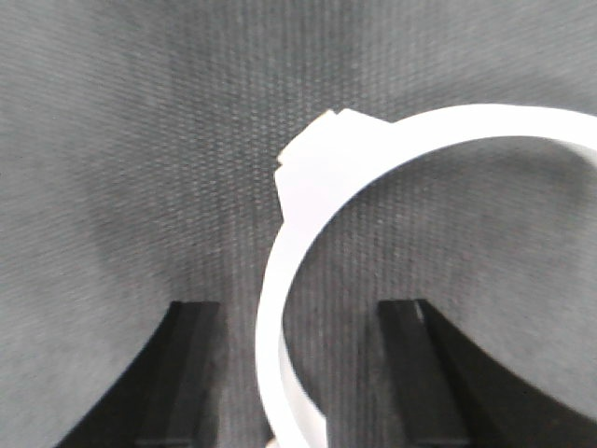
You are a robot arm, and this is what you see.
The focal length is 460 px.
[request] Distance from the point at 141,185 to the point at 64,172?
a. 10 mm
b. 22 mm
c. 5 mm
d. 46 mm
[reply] b.
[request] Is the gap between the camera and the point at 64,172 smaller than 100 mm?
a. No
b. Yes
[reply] a.
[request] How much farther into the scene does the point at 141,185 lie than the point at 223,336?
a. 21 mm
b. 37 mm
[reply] a.
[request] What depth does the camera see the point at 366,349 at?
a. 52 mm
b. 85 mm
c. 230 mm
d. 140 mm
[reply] d.
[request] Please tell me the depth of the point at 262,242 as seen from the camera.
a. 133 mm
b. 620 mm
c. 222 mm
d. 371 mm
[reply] a.
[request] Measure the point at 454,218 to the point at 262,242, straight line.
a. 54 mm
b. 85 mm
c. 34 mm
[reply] a.
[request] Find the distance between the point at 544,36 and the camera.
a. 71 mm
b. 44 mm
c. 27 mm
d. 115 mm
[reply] d.
